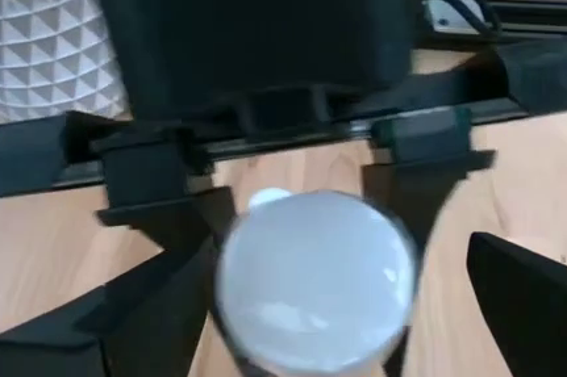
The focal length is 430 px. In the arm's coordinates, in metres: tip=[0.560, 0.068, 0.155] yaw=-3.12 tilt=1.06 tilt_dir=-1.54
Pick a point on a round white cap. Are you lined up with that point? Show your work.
Round white cap: at (316, 279)
Going straight down, the gripper lands at: (340, 247)
Gap right in the picture: about -0.006 m
Gap up in the picture: about -0.013 m
Picture right, in the arm's axes = (cos(yaw), sin(yaw)) = (cos(-3.12), sin(-3.12)) = (-1.000, -0.022)
Picture up, in the arm's axes = (-sin(yaw), cos(yaw)) = (0.022, -1.000)
Move = gap right * picture right + gap up * picture up = -0.006 * (-1.000, -0.022) + (-0.013) * (0.022, -1.000) = (0.006, 0.013) m
New position = tip + move = (0.560, 0.068) + (0.006, 0.013) = (0.566, 0.081) m
Length of the move = sqrt(0.006^2 + 0.013^2) = 0.014 m
Lined up (within 0.02 m)? 0.014 < 0.02, so yes
